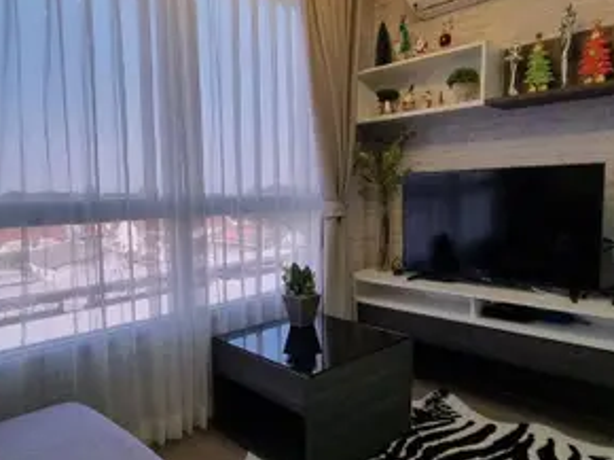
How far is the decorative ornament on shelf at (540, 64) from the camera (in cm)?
244.4
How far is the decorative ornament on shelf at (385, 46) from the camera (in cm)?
310.2
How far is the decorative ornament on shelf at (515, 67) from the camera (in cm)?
255.5
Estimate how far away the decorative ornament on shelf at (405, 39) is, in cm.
301.0
